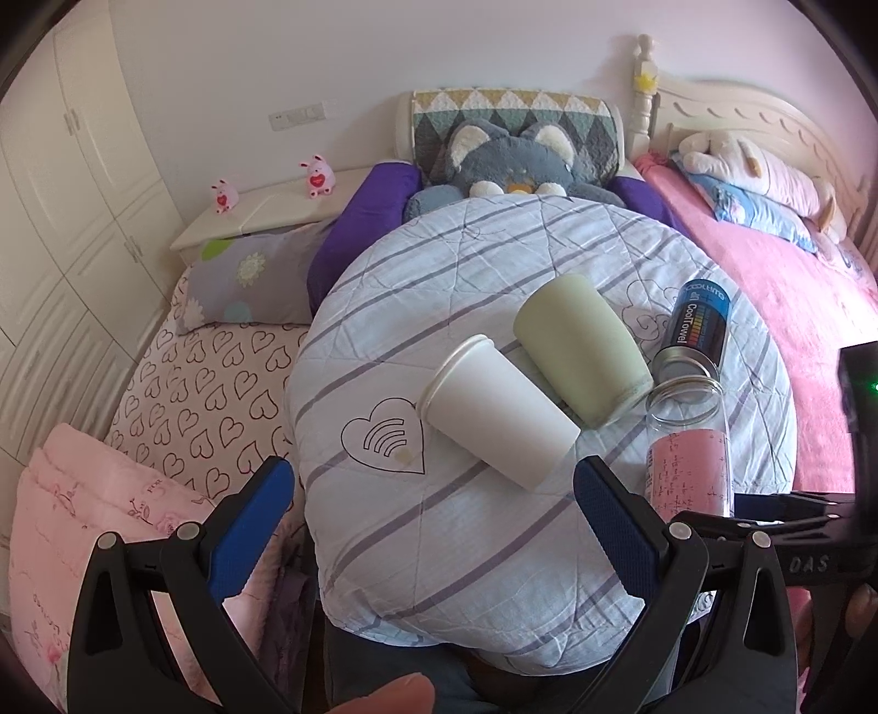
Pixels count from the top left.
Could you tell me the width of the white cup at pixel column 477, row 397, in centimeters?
The true width of the white cup at pixel column 477, row 397 is 5.8 centimeters.

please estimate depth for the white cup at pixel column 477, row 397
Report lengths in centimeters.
Along the camera's viewing axis, the white cup at pixel column 477, row 397 is 19.8 centimeters out.

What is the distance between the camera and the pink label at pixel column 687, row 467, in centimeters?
Relative to the camera, the pink label at pixel column 687, row 467 sits at a depth of 15.5 centimeters.

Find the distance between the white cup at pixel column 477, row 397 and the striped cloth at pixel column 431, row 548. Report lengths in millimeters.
The real-world distance between the white cup at pixel column 477, row 397 and the striped cloth at pixel column 431, row 548 is approximately 104 millimeters.

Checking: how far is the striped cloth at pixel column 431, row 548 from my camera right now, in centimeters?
From where the picture was taken, the striped cloth at pixel column 431, row 548 is about 19.7 centimeters away.

